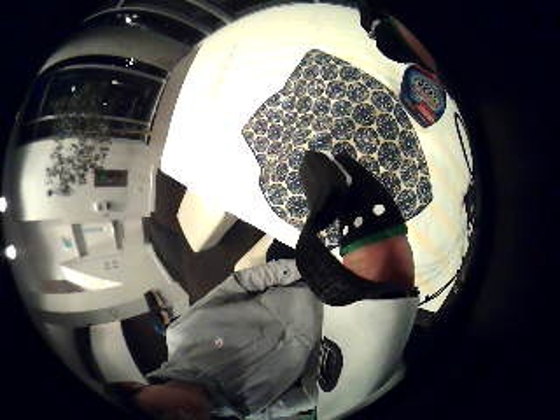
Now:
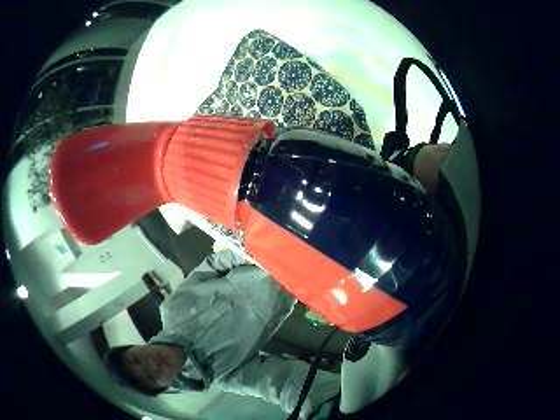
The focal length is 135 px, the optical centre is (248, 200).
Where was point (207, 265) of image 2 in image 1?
[234, 282]
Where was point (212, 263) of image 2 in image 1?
[240, 281]
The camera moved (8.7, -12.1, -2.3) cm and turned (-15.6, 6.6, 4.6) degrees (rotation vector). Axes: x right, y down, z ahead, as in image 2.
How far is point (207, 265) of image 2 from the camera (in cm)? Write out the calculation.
In image 1: (234, 282)
Lens distortion: too large to triangulate
Estimated depth ≈ 57.2 cm
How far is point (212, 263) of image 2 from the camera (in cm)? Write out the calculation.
In image 1: (240, 281)
Lens distortion: too large to triangulate
Estimated depth ≈ 58.3 cm
